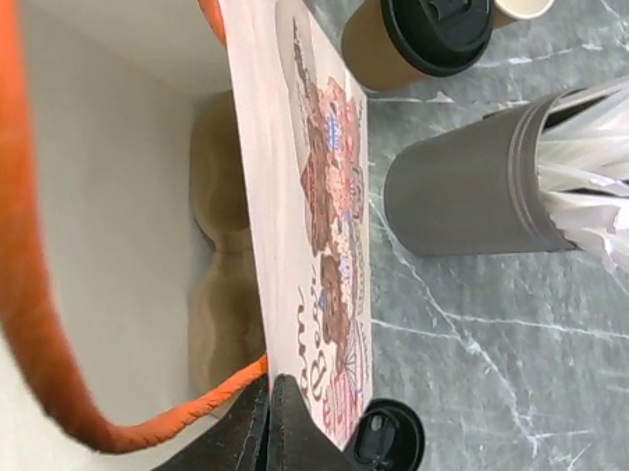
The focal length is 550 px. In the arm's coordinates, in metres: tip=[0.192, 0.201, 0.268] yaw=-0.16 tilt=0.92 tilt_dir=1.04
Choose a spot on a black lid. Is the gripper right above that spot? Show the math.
Black lid: pixel (439, 27)
Spot straight below the gripper: (127, 332)
Offset right in the picture ~ 0.184 m
Offset up in the picture ~ 0.204 m
Picture right, in the arm's axes = (cos(yaw), sin(yaw)) = (cos(-0.16), sin(-0.16)) = (0.987, -0.159)
Picture up, in the arm's axes = (-sin(yaw), cos(yaw)) = (0.159, 0.987)
Move = offset right * picture right + offset up * picture up = 0.184 * (0.987, -0.159) + 0.204 * (0.159, 0.987) = (0.214, 0.172) m
Target = tip + move = (0.192, 0.201) + (0.214, 0.172) = (0.406, 0.373) m
Length of the move = sqrt(0.214**2 + 0.172**2) = 0.275 m
Lined up (within 0.02 m)? 0.275 >= 0.02, so no
